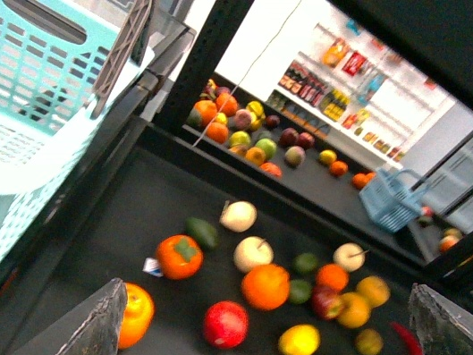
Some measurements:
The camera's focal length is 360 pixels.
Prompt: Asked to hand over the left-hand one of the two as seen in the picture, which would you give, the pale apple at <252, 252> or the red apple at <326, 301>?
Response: the pale apple

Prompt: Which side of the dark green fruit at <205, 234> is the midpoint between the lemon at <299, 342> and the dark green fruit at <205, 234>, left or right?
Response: right

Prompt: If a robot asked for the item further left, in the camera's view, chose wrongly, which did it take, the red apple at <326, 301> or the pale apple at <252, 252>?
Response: the red apple

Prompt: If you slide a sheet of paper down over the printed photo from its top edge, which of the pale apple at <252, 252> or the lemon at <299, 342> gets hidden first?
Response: the pale apple

